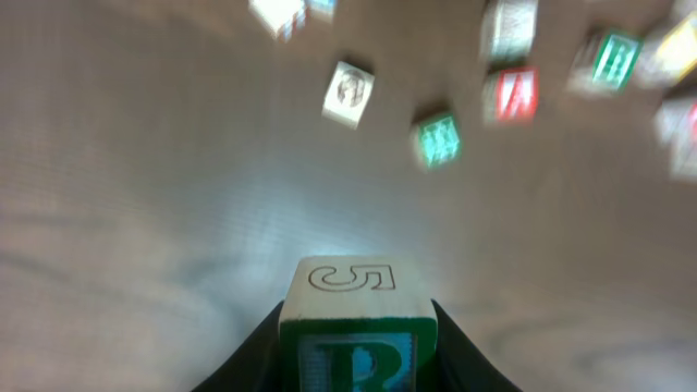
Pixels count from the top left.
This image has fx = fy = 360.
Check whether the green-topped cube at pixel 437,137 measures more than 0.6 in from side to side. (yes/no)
yes
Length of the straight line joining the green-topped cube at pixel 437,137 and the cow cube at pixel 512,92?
~2.6 in
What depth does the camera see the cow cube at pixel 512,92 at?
~10.5 in
